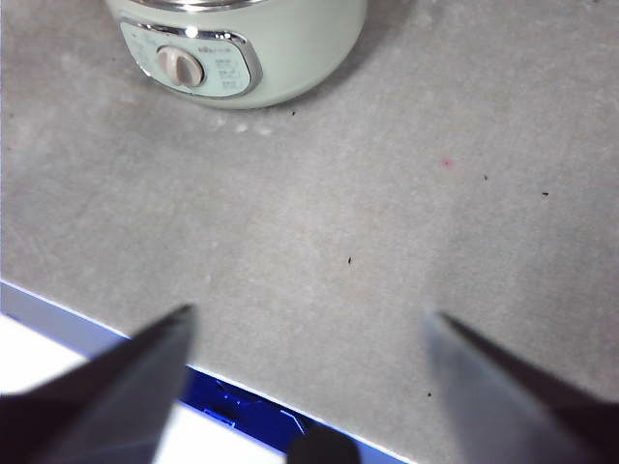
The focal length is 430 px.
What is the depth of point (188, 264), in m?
0.391
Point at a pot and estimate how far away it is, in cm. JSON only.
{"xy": [281, 58], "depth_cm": 37.0}
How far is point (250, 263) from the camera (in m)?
0.388
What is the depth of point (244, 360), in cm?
35.9
